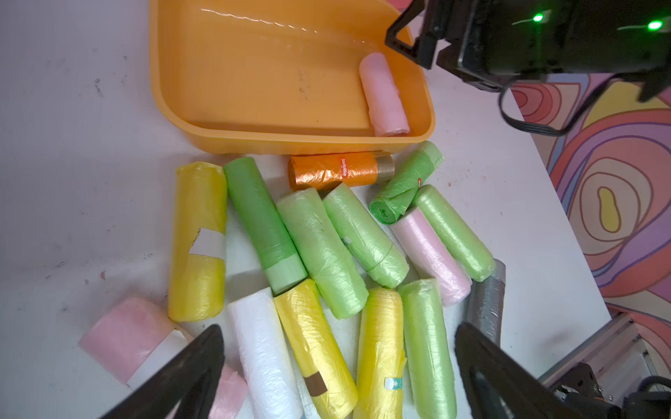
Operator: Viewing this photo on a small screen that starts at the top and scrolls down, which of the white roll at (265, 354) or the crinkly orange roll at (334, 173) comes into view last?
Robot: the white roll
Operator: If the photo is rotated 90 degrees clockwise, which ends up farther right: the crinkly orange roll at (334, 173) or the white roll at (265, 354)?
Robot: the crinkly orange roll
